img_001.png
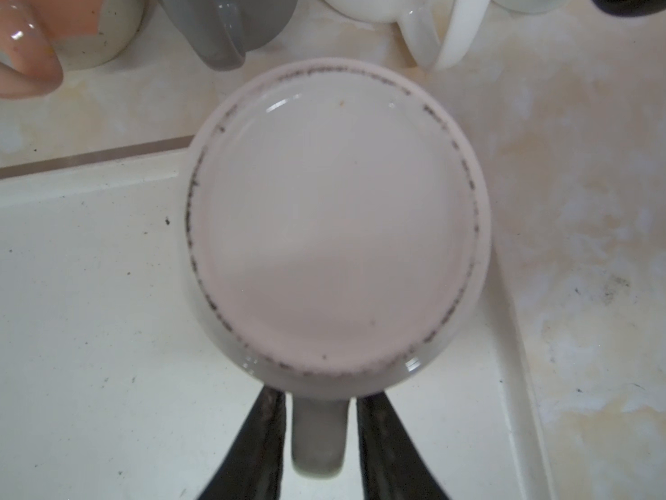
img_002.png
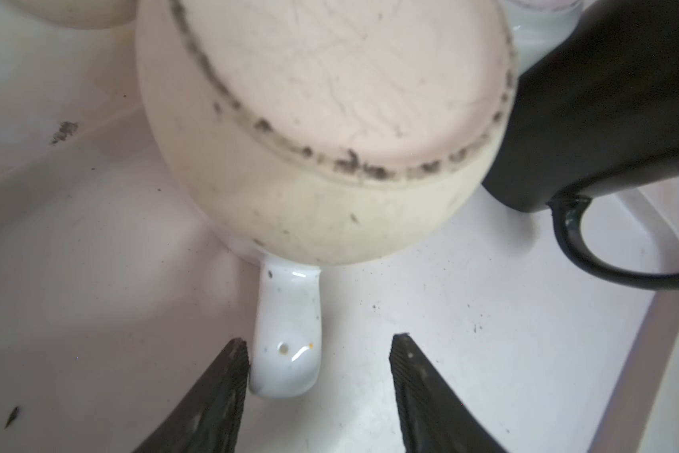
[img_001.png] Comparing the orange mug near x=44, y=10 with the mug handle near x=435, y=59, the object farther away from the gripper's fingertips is the orange mug.
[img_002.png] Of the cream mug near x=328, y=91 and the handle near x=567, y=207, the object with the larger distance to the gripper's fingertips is the handle.
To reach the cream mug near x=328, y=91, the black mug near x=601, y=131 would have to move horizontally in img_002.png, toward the left.
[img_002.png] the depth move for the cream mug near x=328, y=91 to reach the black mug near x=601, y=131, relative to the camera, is farther
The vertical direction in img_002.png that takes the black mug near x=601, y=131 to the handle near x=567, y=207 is down.
